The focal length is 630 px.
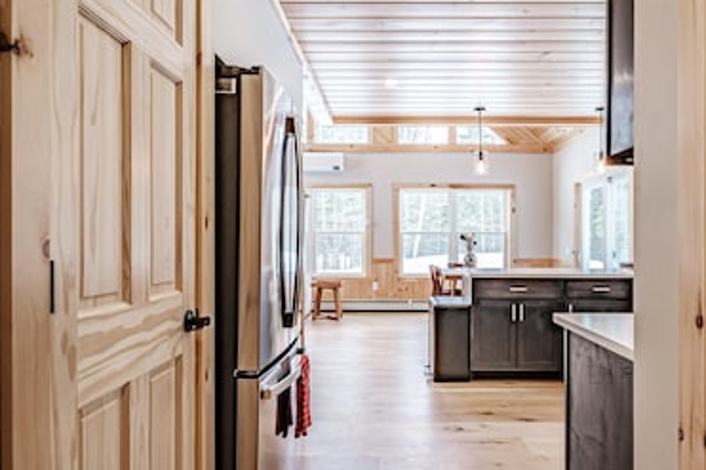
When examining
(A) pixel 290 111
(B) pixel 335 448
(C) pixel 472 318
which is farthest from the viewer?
(C) pixel 472 318

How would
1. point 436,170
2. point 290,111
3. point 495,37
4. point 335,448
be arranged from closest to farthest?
point 290,111
point 335,448
point 495,37
point 436,170

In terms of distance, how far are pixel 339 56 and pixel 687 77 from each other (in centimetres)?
391

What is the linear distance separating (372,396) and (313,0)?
9.17 ft

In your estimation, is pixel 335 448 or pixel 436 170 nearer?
pixel 335 448

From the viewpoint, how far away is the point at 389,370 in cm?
572

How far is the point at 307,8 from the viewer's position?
148 inches

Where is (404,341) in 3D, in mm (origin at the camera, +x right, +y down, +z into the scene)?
(616, 1248, 7346)

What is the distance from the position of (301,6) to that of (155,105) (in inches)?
90.5

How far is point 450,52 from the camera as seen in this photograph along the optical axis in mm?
4656

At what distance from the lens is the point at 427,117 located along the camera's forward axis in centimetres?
745

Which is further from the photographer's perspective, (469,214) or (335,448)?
(469,214)

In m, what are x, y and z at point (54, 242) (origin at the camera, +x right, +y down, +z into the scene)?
(-0.50, 0.01, 1.11)

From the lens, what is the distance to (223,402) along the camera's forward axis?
2266 mm

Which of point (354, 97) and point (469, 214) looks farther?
point (469, 214)

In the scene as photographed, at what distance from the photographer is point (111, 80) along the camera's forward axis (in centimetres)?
141

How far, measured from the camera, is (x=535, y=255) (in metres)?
10.5

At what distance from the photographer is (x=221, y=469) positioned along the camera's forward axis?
7.43 feet

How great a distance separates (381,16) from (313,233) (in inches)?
276

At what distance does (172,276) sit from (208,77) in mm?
684

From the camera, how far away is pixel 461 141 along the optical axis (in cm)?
1054

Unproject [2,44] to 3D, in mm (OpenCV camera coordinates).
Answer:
(-505, -276, 966)

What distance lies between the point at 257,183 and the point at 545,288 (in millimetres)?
3578
